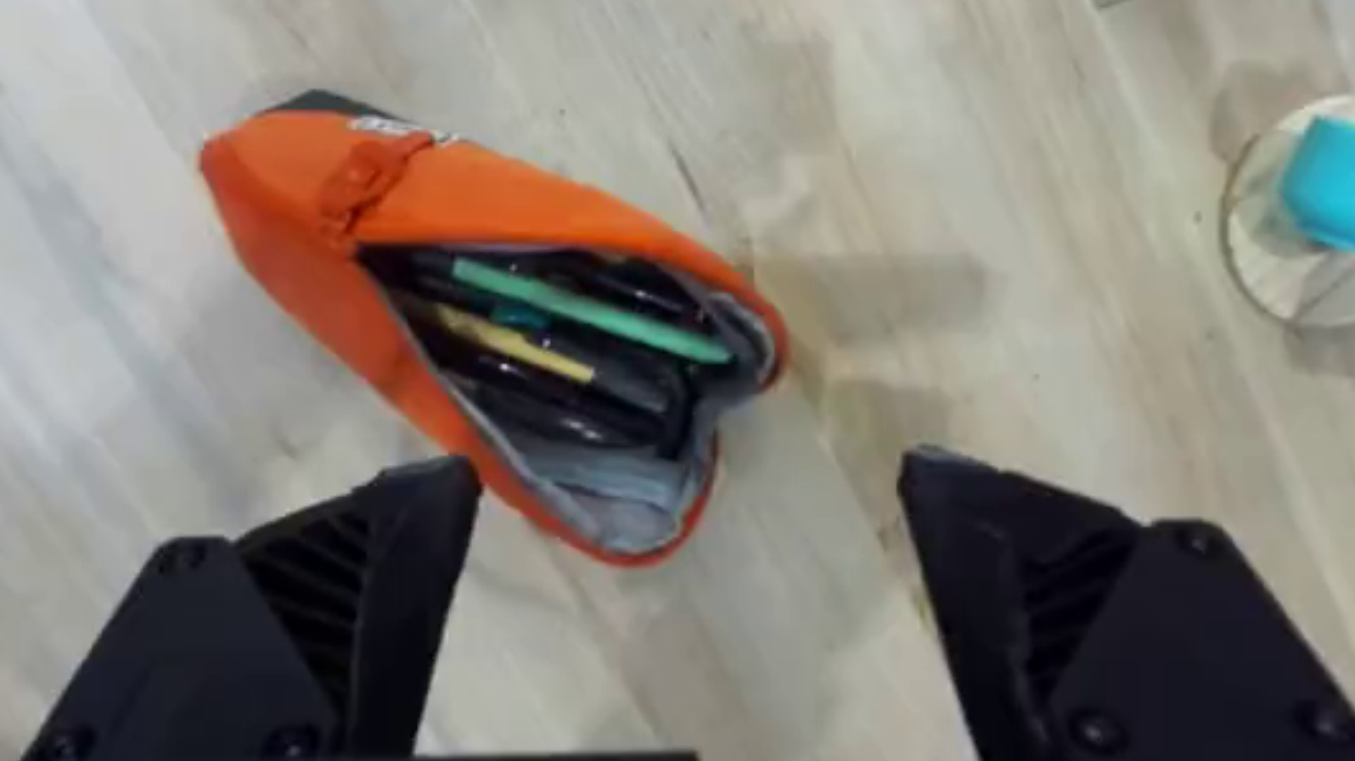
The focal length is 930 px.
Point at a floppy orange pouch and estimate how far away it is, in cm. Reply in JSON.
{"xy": [546, 324], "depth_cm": 37.4}
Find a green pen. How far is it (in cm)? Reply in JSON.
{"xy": [510, 286], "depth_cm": 36.3}
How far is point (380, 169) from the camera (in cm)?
31.0
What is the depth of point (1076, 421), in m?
0.43
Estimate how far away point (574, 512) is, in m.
0.34
